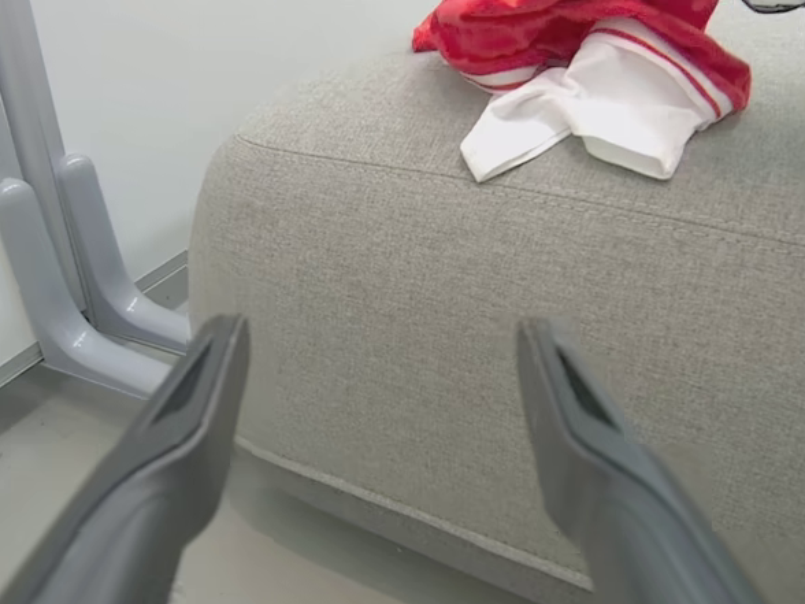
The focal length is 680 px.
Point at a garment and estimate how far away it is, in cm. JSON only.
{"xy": [571, 33], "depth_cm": 34.4}
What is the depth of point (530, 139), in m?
0.32
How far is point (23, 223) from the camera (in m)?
0.56
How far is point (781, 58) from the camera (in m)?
0.38
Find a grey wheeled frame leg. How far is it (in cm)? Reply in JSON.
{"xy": [84, 355], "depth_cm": 59.6}
